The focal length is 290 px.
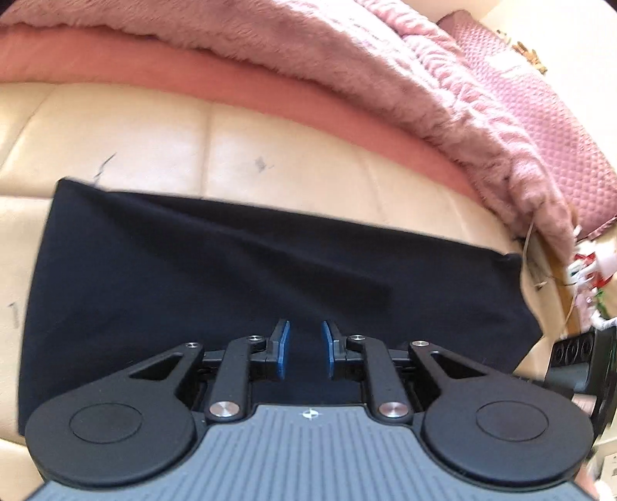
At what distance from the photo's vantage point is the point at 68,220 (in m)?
0.116

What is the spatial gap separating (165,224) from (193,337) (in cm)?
6.8

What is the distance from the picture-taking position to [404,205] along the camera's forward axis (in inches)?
13.59

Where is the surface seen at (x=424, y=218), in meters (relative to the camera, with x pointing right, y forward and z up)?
(0.148, 0.360, 0.048)

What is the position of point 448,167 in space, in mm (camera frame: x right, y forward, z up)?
(263, 496, 170)

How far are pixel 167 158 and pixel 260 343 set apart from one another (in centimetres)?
18.0

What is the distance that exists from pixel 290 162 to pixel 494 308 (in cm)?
32.4

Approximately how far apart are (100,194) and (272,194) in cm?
14.3

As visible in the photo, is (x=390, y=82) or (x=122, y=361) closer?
(x=122, y=361)

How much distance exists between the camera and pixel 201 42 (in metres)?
0.247

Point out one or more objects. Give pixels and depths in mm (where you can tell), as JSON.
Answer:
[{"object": "fluffy pink blanket", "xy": [347, 66], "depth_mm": 324}, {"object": "quilted pink cover", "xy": [559, 135]}, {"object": "cream leather sofa seat", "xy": [154, 139], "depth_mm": 205}, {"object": "dark navy pants", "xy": [231, 266], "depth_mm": 180}]

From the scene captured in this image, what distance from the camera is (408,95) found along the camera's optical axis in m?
0.383

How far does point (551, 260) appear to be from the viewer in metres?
0.556

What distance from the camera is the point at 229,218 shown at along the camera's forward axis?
19.4cm

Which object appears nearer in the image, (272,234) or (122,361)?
(122,361)

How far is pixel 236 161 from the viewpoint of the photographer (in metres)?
0.238

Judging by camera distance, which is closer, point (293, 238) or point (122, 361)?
point (122, 361)

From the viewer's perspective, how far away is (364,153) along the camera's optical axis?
0.357 meters
